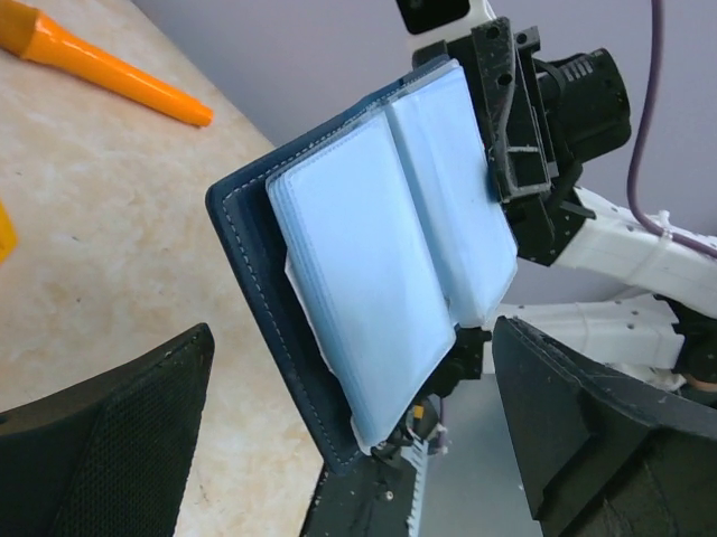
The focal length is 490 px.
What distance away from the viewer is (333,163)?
5.49 inches

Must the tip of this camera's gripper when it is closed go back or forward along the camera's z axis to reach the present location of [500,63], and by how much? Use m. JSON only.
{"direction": "forward", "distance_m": 0.114}

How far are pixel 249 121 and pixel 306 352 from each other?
2.119 ft

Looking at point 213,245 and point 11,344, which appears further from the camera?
point 213,245

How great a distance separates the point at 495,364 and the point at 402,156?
78 mm

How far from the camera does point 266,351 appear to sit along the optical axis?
1.619 ft

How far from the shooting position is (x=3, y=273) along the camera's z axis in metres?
0.35

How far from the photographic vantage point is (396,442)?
0.54 meters

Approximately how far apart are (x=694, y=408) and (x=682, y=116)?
2.348 feet

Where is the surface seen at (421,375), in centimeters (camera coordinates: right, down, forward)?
(2.2, 3.8, 17.0)

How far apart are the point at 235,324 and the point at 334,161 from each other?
0.37 metres

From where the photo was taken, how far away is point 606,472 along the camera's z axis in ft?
0.27

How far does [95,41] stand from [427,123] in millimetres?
555

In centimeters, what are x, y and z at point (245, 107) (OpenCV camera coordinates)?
(-17.9, -25.6, 76.8)

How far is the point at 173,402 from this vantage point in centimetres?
10.8

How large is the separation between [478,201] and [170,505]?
15.8 centimetres

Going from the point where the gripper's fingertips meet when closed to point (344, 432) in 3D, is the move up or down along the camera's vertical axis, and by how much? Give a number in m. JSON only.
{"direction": "down", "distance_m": 0.031}

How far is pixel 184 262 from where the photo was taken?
0.48m

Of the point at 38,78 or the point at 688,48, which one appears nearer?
the point at 38,78

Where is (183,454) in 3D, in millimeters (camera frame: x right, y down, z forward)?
(-42, 44, 114)

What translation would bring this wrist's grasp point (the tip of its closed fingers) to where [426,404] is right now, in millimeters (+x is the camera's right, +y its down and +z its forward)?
(88, 157, 480)

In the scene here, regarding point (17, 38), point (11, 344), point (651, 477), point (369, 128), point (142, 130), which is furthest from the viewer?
point (142, 130)

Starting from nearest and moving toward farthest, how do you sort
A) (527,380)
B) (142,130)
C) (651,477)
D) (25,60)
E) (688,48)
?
1. (651,477)
2. (527,380)
3. (25,60)
4. (142,130)
5. (688,48)

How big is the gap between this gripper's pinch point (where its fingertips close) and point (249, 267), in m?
0.04

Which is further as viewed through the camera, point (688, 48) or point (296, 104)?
point (296, 104)

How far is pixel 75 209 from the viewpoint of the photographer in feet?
1.39

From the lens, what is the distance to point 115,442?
0.08 meters
